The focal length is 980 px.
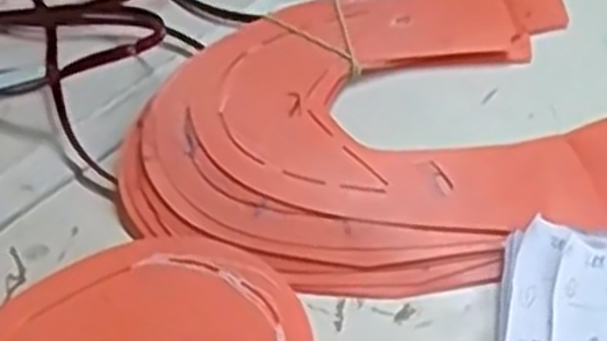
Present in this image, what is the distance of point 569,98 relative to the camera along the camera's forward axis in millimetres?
540

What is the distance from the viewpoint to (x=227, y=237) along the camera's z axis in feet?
1.596

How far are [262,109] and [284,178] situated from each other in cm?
4.4

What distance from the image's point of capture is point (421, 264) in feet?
1.560

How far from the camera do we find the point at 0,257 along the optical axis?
0.496 m

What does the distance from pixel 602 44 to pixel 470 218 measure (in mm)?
155

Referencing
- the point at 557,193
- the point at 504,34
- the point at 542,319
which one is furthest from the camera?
the point at 504,34

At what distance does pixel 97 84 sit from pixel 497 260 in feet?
0.761

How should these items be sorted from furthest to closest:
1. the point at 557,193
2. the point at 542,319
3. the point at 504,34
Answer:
1. the point at 504,34
2. the point at 557,193
3. the point at 542,319

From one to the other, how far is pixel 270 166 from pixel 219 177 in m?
0.026

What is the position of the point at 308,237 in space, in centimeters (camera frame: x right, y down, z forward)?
(0.3, 3.3, 48.4)

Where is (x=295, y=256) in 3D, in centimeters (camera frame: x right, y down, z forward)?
(-0.4, 4.2, 48.1)

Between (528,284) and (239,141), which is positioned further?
(239,141)

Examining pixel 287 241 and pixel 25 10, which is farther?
pixel 25 10

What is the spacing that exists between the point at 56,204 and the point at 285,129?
0.121 m

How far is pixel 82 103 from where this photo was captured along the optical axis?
1.768ft

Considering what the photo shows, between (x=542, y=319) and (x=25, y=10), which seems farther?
(x=25, y=10)

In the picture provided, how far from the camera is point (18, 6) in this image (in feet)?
1.948

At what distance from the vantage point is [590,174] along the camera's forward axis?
0.503 meters

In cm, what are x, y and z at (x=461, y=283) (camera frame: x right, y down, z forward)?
(7.7, 5.5, 47.2)

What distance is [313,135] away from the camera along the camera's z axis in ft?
1.696

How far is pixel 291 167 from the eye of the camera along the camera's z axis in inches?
19.88

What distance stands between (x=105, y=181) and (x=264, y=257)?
100 millimetres
